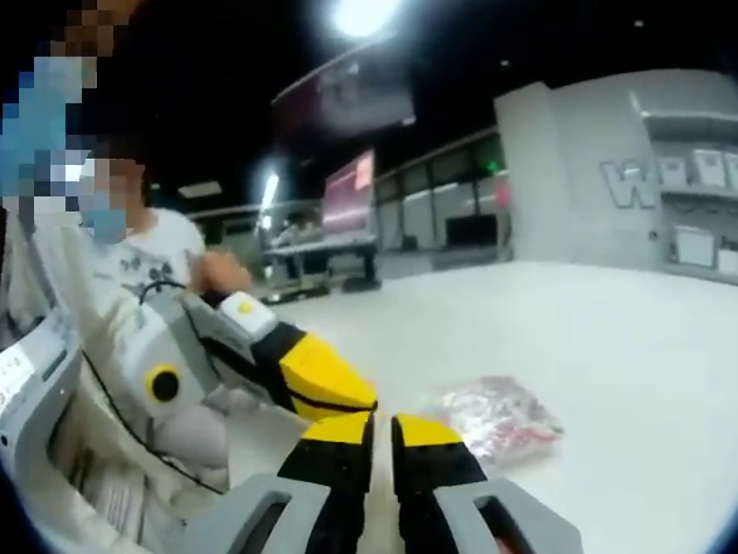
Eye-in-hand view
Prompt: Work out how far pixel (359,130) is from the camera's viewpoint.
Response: 68.5 cm

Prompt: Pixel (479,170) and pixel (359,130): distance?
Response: 339.4 cm

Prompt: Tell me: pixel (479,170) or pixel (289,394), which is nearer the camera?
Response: pixel (289,394)

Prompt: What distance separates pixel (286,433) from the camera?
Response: 14.9 cm

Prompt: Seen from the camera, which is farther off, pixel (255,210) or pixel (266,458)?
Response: pixel (255,210)

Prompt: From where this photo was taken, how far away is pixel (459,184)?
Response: 375.8 cm

